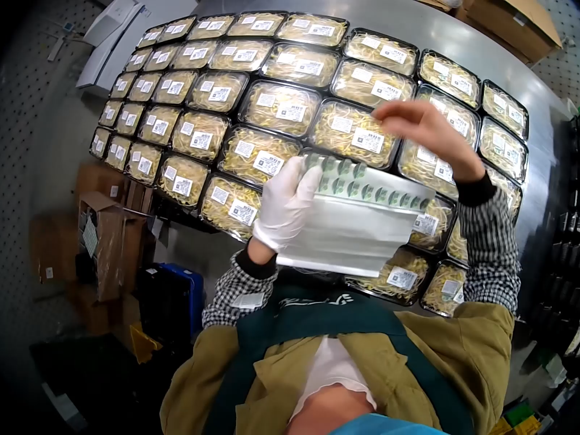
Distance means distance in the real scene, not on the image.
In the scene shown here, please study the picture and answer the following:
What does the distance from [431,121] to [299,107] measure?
30.4cm

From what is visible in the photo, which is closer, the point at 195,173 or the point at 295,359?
the point at 295,359

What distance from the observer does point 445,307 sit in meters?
0.394

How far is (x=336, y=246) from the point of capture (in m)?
0.365

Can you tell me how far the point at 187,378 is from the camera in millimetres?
185

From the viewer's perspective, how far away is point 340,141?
0.435 m

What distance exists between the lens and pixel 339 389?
0.549 ft

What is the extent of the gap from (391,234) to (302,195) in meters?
0.175

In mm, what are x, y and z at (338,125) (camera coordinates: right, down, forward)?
(97, -192, 431)

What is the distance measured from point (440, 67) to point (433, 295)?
0.546 metres

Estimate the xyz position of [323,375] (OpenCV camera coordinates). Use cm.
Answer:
(3.0, 15.6, 18.0)

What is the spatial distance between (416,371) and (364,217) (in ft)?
0.721

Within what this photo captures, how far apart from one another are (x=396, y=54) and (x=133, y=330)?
250.7cm

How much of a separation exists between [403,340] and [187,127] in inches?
25.31

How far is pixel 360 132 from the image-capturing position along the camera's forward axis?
0.419 metres

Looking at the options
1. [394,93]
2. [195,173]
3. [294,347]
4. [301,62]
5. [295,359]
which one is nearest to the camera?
[295,359]

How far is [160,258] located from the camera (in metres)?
1.738

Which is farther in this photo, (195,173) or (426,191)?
(195,173)

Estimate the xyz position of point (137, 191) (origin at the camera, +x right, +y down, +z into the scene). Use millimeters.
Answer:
(-1387, -237, 1677)

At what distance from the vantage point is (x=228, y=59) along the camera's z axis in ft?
1.604

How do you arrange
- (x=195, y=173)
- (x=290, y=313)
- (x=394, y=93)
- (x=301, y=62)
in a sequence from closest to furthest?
(x=290, y=313) → (x=394, y=93) → (x=301, y=62) → (x=195, y=173)

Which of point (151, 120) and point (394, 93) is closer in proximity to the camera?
point (394, 93)

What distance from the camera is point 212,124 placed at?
50.3 cm
